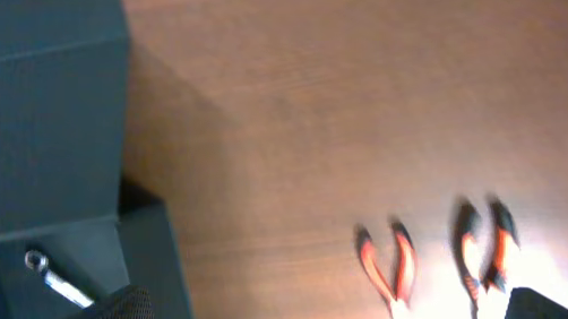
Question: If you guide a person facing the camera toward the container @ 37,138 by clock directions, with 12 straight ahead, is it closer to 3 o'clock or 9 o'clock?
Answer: 3 o'clock

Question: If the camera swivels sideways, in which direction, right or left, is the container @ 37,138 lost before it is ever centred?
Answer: right

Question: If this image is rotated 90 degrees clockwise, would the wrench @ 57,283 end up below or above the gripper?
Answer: above

